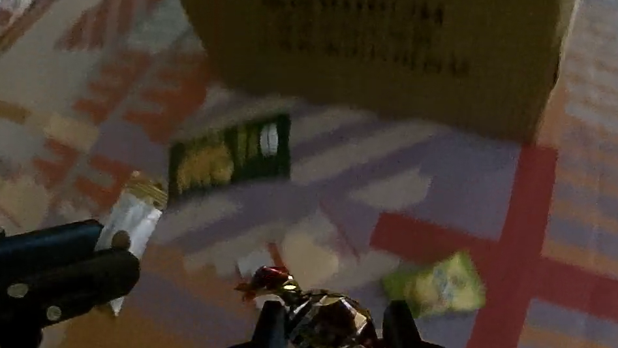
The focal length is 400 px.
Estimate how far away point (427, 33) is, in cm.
18.5
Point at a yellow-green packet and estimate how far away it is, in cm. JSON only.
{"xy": [446, 286], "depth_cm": 18.9}
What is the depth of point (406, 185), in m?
0.231
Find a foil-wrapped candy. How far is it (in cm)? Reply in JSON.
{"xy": [330, 327], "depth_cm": 11.4}
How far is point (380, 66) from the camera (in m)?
0.219
